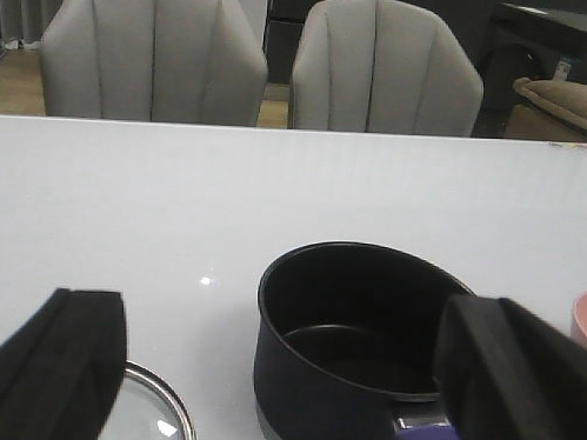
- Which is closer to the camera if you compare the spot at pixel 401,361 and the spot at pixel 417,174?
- The spot at pixel 401,361 sits closer.
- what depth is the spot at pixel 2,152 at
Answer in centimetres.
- Around 73.1 cm.
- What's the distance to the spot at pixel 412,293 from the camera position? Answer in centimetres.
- Close to 47.1 cm.
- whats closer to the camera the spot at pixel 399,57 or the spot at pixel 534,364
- The spot at pixel 534,364 is nearer the lens.
